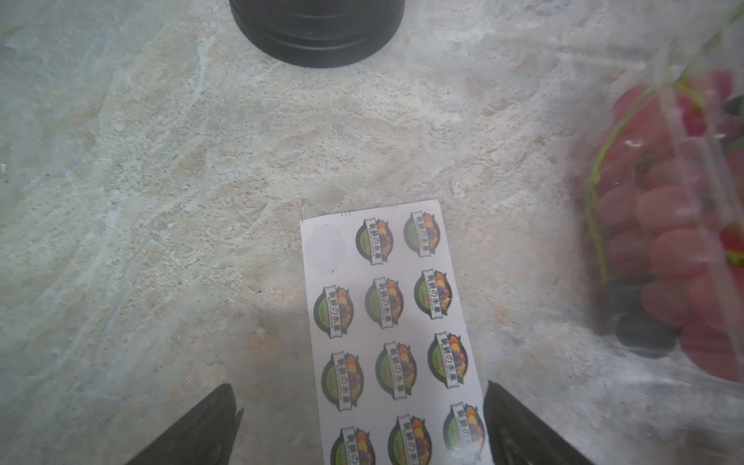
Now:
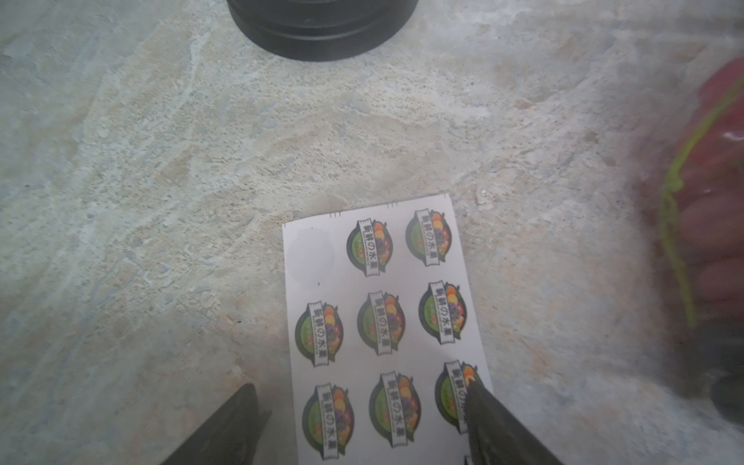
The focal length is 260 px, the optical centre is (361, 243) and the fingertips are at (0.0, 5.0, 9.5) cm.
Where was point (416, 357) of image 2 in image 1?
[412, 330]
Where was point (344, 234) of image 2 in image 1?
[353, 230]
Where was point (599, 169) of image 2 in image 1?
[545, 166]
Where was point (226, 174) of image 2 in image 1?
[239, 166]
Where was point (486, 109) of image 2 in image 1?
[459, 115]
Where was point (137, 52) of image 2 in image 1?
[145, 51]
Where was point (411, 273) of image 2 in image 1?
[408, 262]
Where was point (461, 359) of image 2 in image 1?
[448, 331]
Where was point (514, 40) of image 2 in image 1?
[481, 57]
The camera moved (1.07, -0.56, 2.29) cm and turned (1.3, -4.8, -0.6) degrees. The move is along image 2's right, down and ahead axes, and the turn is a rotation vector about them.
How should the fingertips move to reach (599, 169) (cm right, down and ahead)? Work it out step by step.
Match in image 1: (545, 166)
Lens distortion: small
Corrected for the turn = (545, 166) rotated by (-1.3, 4.8, 0.6) degrees = (579, 170)
Parallax in x = 579 − 599 = -20 px
Pixels from centre = 579 − 361 = 218 px
Depth = (focal length × move right − pixels from centre × move ahead) / parallax = (260 × 1.07 − 218 × 2.29) / (-20) = (278.2 − 499.22) / (-20) = -221.02 / (-20) = 11.1 cm
Right of the camera ≈ 10.2 cm
Down from the camera ≈ -3.0 cm
Offset = (right, down, depth) − fingertips = (10.2, -3.0, 11.1) − (0.0, 5.0, 9.5) = (10.2, -8.0, 1.6) cm
Between the fingers? no
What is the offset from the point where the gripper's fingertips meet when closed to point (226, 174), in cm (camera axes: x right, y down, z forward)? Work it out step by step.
Match in image 1: (239, 166)
Lens distortion: small
Corrected for the turn = (239, 166) rotated by (-1.3, 4.8, 0.6) degrees = (266, 174)
Parallax in x = 266 − 226 = 40 px
Pixels from centre = 266 − 361 = -95 px
Depth = (focal length × move right − pixels from centre × move ahead) / parallax = (260 × 1.07 − (-95) × 2.29) / 40 = (278.2 − (-217.55)) / 40 = 495.75 / 40 = 12.4 cm
Right of the camera ≈ -6.5 cm
Down from the camera ≈ -3.1 cm
Offset = (right, down, depth) − fingertips = (-6.5, -3.1, 12.4) − (0.0, 5.0, 9.5) = (-6.5, -8.1, 2.9) cm
Between the fingers? no
